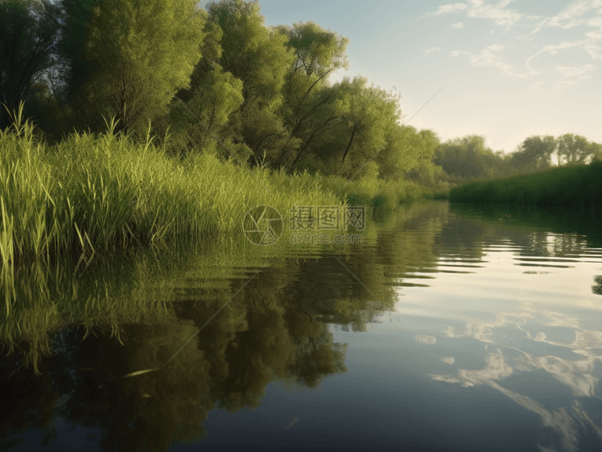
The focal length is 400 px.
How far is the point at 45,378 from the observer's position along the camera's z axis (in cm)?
216

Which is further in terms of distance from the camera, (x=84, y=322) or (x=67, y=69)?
(x=67, y=69)

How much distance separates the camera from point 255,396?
2.02 meters

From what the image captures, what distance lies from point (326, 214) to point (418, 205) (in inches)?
909

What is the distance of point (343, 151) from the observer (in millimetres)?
31847

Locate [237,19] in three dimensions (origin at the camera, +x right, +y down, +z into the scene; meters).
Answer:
(-4.02, -13.10, 25.30)

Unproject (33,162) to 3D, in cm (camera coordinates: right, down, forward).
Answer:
(-389, -92, 583)

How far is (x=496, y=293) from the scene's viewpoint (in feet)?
14.1

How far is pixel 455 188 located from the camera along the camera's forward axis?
46507 millimetres

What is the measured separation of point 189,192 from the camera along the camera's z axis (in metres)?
8.09

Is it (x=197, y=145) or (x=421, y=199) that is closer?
(x=197, y=145)

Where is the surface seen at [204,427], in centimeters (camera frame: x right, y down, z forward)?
(-42, 88, 176)

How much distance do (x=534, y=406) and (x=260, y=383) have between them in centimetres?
138

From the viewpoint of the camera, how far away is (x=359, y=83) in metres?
32.9

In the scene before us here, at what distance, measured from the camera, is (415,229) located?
40.0ft

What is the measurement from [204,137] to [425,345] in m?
19.6

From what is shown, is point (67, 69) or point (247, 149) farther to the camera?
point (67, 69)

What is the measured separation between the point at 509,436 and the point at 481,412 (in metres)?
0.18

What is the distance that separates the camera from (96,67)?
64.9ft

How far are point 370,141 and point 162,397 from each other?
29.2 meters

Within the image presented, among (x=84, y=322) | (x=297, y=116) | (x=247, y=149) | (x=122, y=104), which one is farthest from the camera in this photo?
(x=297, y=116)

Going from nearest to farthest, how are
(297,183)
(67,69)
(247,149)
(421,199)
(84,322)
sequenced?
(84,322), (297,183), (247,149), (67,69), (421,199)

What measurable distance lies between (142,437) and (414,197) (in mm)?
45283
